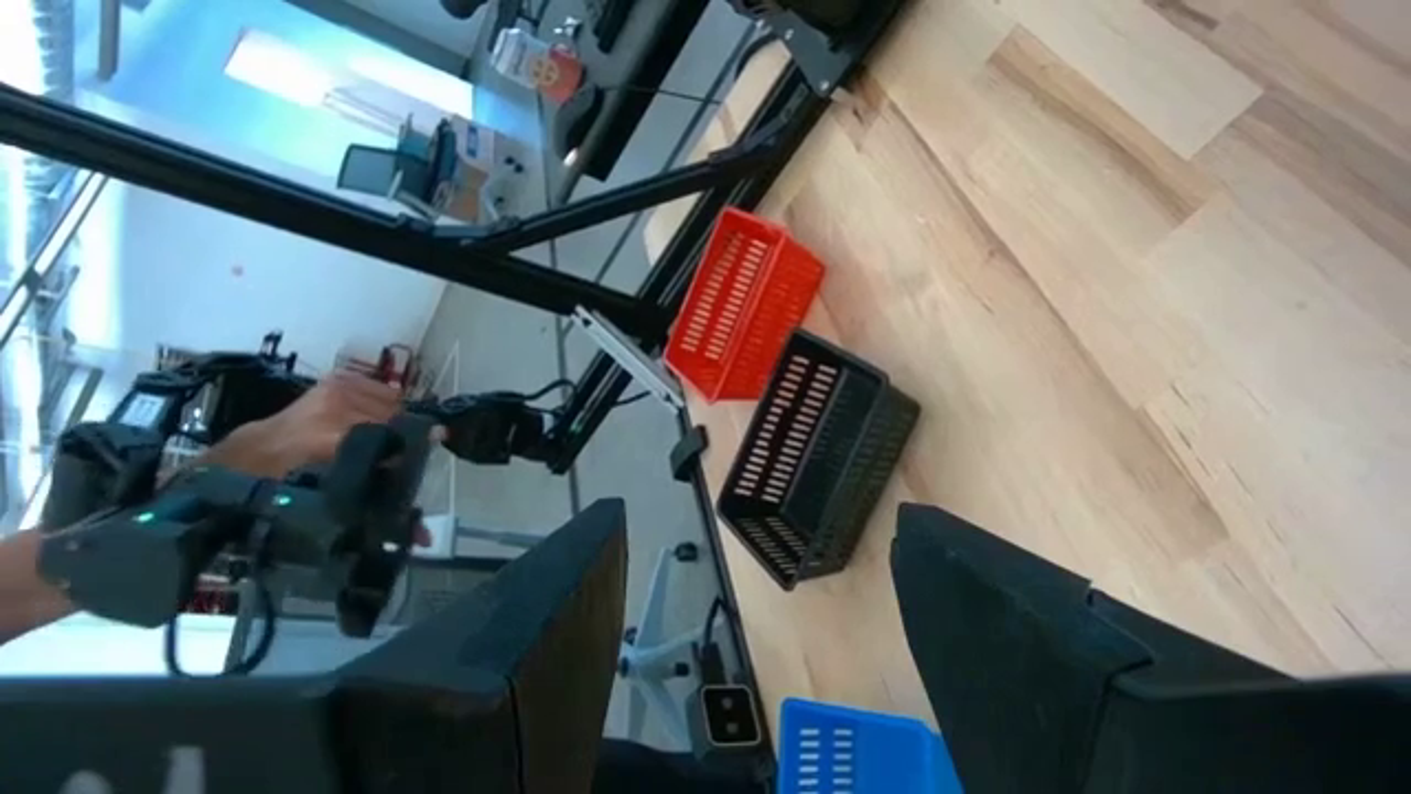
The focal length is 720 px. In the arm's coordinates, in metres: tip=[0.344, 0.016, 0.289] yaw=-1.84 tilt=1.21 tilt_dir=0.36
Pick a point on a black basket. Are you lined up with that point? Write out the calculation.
Black basket: at (834, 420)
Where the gripper would land if it went straight down: right of the image
Error right in the image ≈ -0.265 m
Error up in the image ≈ 0.209 m
Image right, in the arm's axes = (cos(yaw), sin(yaw)) = (cos(-1.84), sin(-1.84)) = (-0.266, -0.964)
Image up, in the arm's axes = (-sin(yaw), cos(yaw)) = (0.964, -0.266)
Move = error right · image right + error up · image up = -0.265 · (-0.266, -0.964) + 0.209 · (0.964, -0.266) = (0.272, 0.200) m
New position = tip + move = (0.344, 0.016) + (0.272, 0.200) = (0.616, 0.216) m
Distance to move = √(0.272² + 0.200²) = 0.338 m
Lined up (within 0.02 m)? 0.338 ≥ 0.02, so no
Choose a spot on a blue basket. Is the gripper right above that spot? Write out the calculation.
Blue basket: at (854, 750)
Where the gripper would land if it went straight down: right of the image
Error right in the image ≈ -0.283 m
Error up in the image ≈ -0.015 m
Image right, in the arm's axes = (cos(yaw), sin(yaw)) = (cos(-1.84), sin(-1.84)) = (-0.266, -0.964)
Image up, in the arm's axes = (-sin(yaw), cos(yaw)) = (0.964, -0.266)
Move = error right · image right + error up · image up = -0.283 · (-0.266, -0.964) + (-0.015) · (0.964, -0.266) = (0.061, 0.277) m
New position = tip + move = (0.344, 0.016) + (0.061, 0.277) = (0.405, 0.293) m
Distance to move = √(0.061² + 0.277²) = 0.284 m
Lined up (within 0.02 m)? 0.284 ≥ 0.02, so no
